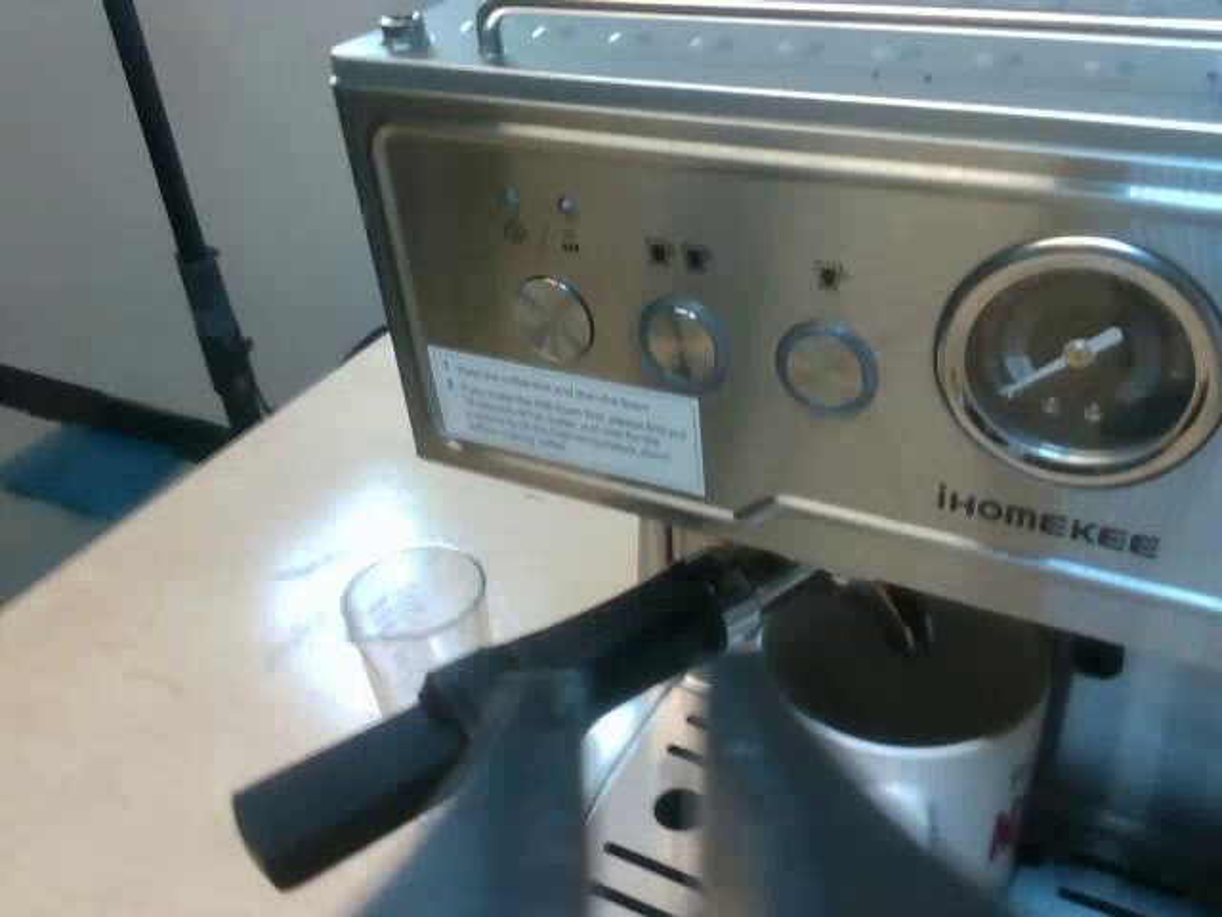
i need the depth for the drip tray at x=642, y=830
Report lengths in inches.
15.8in from the camera.
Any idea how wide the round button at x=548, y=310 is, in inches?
Something like 0.8in.
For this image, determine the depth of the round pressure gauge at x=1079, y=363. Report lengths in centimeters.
Somewhere near 20.0cm.
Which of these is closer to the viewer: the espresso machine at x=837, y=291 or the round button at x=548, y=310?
The espresso machine, by the look of it.
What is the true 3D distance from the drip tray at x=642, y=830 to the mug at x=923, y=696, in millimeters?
Looks like 127mm.
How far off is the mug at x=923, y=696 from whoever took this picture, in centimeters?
31.9cm.
